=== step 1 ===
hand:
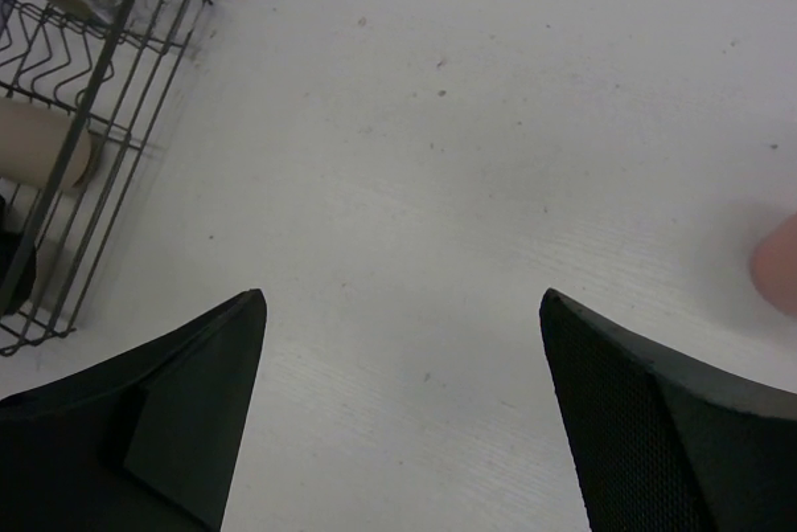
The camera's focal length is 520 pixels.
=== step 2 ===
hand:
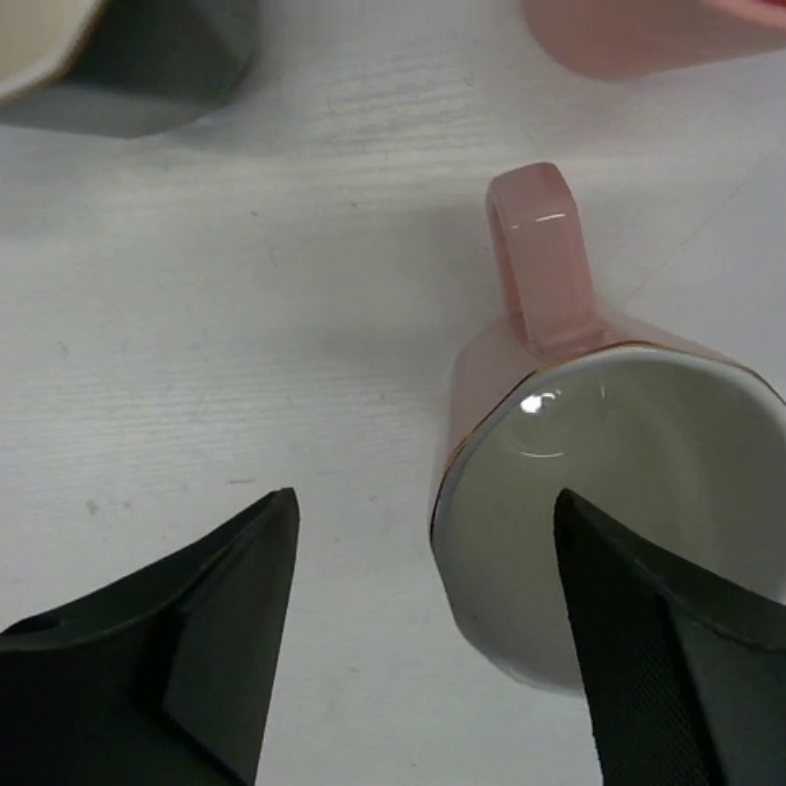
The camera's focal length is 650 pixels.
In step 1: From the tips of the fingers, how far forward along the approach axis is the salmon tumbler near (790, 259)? 0.081 metres
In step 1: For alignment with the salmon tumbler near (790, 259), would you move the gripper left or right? right
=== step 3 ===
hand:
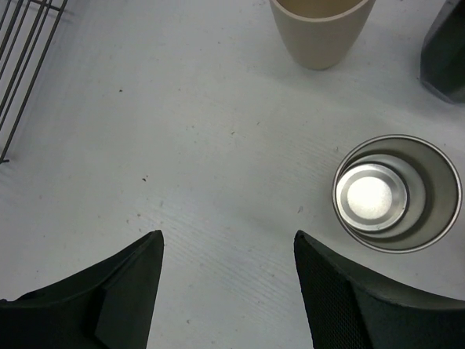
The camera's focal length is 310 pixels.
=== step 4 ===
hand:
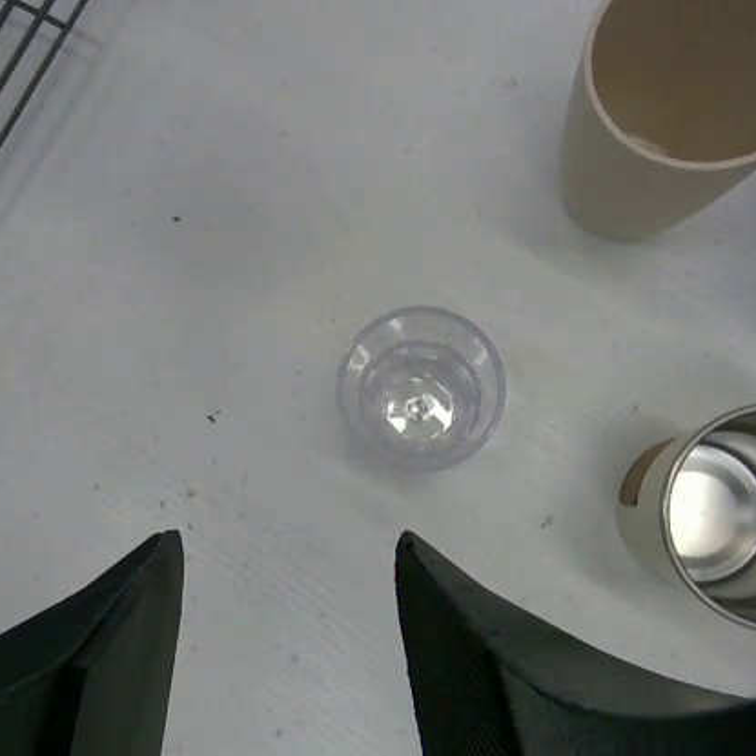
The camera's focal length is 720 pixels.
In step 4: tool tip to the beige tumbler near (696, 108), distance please 0.265 metres
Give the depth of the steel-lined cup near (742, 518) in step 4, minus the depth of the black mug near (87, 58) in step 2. 0.200 metres
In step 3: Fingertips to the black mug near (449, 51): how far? 0.194 metres
